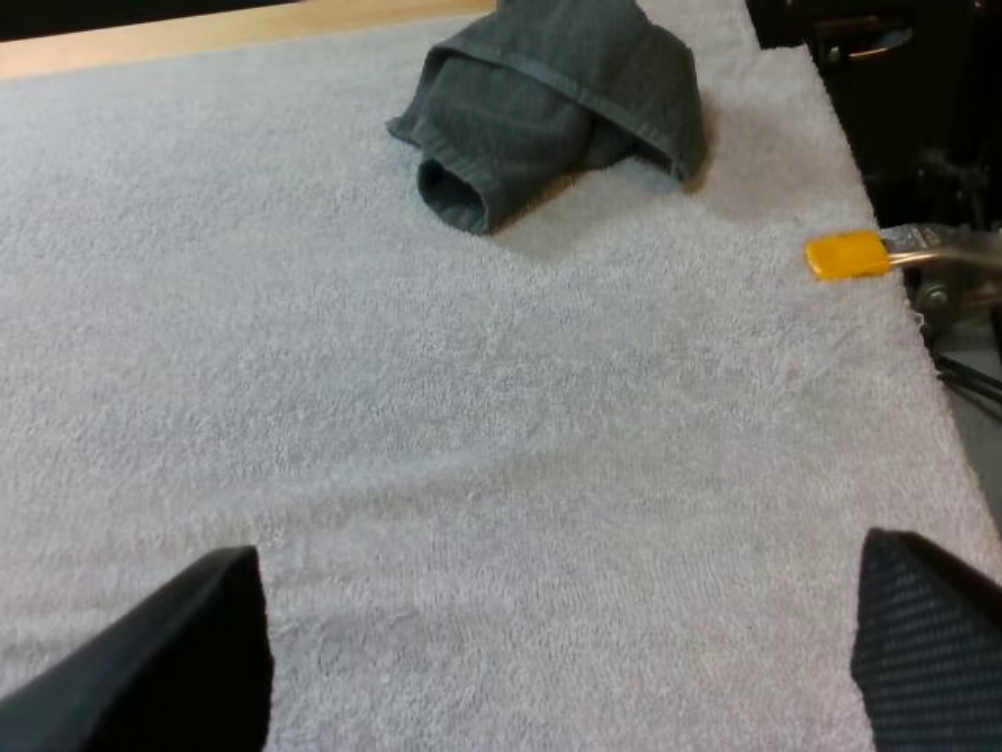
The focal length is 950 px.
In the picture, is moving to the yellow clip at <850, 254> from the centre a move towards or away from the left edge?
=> away from
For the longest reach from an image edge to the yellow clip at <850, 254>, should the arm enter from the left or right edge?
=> left
